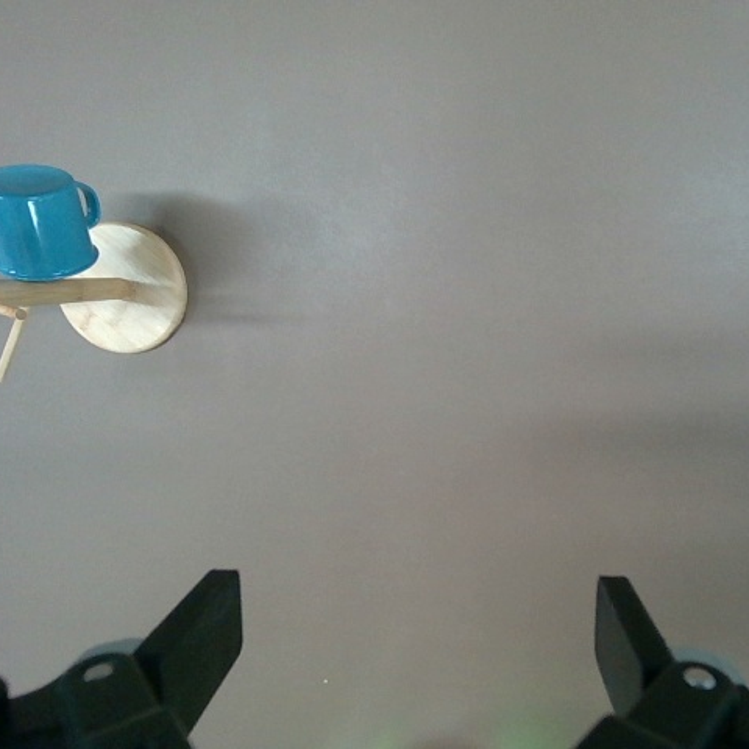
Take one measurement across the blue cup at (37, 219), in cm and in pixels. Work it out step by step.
Actual size ≈ 9.0 cm
Endpoints: (37, 166), (37, 280)
Size in pixels = 280 - 166 = 114 px
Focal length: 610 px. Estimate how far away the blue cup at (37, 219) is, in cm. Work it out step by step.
Depth = focal length * actual size / size in pixels = 610 * 9.0 / 114 = 48.2 cm
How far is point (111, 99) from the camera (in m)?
0.585
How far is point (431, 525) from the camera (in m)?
0.651
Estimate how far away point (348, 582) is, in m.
0.666
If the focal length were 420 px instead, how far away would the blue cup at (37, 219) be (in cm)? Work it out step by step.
Depth = focal length * actual size / size in pixels = 420 * 9.0 / 114 = 33.2 cm
